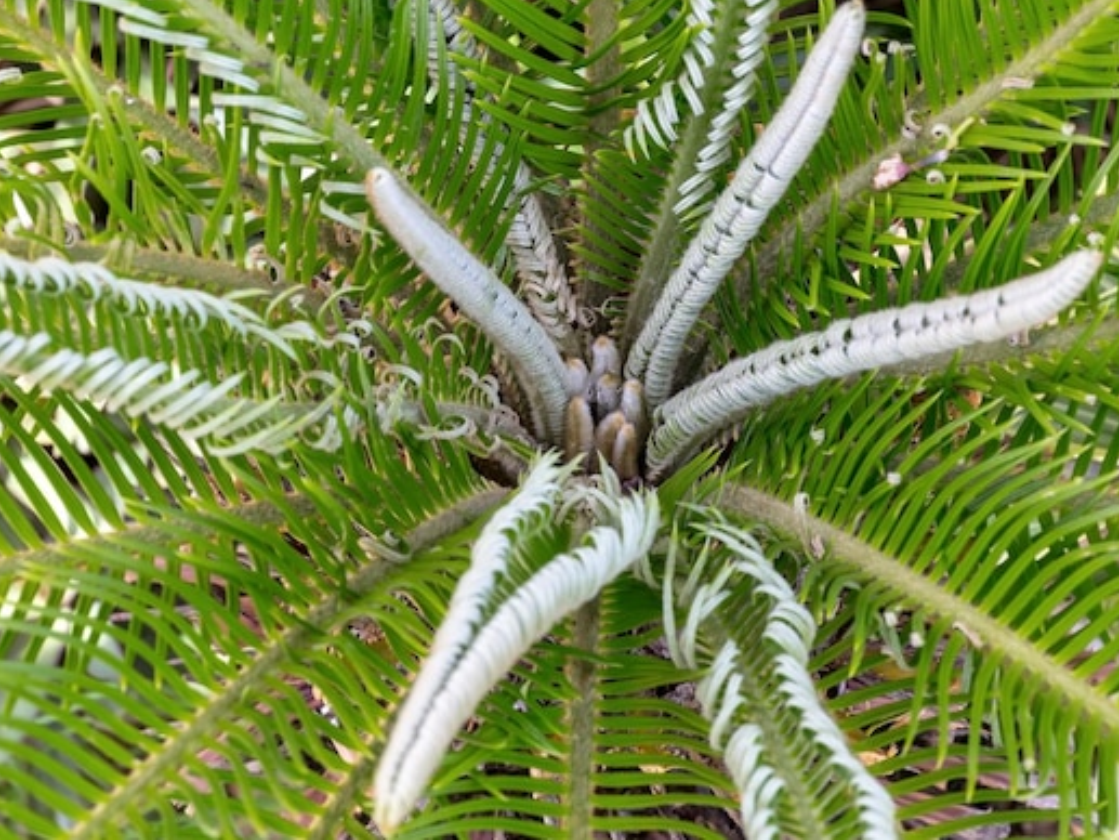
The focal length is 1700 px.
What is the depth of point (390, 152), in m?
1.022
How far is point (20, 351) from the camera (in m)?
0.776
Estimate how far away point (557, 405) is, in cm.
112.1
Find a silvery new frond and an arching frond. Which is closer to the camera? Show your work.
Silvery new frond: pixel (860, 351), depth ≈ 84.9 cm
Arching frond: pixel (501, 644), depth ≈ 69.7 cm
Depths: 69.7 < 84.9
Closer to the camera: arching frond
